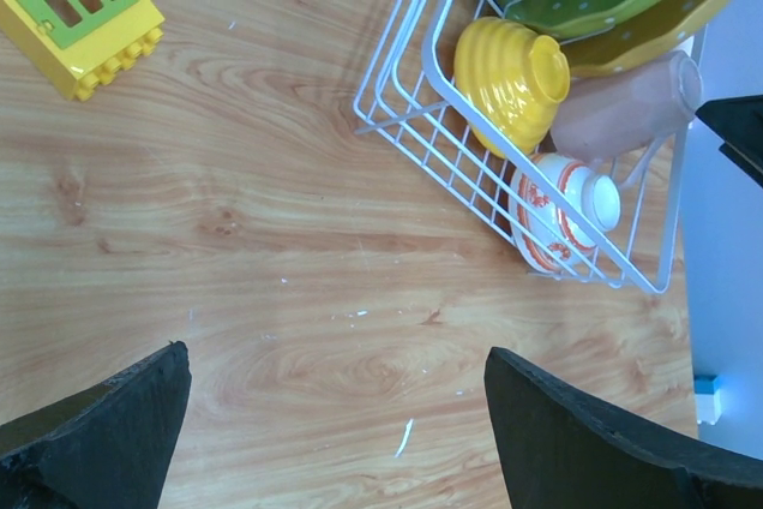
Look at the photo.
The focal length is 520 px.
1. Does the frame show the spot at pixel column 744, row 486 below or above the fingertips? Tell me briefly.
The spot at pixel column 744, row 486 appears below the fingertips in the frame.
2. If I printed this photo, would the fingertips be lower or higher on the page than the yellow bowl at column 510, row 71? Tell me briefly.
The fingertips are lower in the photo.
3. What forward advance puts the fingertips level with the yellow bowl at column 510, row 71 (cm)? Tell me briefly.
32.0 centimeters along the approach axis.
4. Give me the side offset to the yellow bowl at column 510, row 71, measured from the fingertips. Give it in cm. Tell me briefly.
13.6 centimeters right to line up with the yellow bowl at column 510, row 71.
